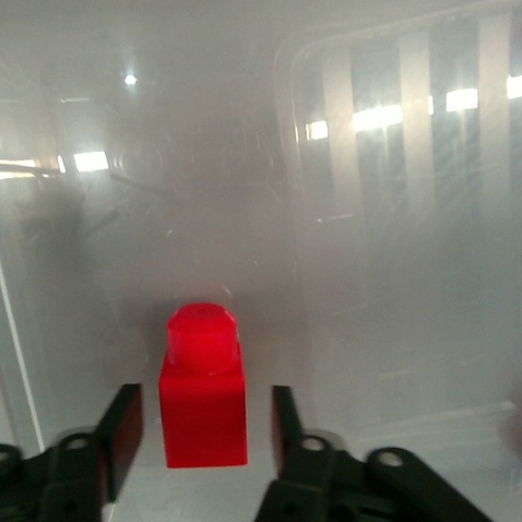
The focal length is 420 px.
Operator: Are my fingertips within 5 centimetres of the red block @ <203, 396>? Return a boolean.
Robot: true
